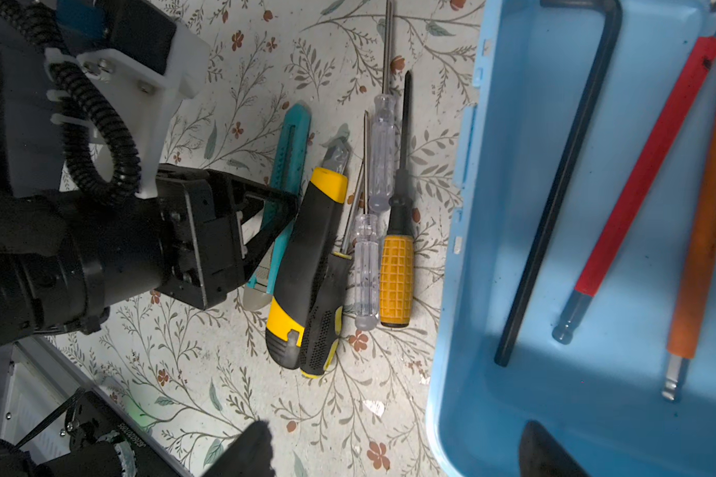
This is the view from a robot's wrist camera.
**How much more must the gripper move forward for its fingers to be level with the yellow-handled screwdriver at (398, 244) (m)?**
0.137

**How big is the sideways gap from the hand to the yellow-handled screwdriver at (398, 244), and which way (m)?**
0.004 right

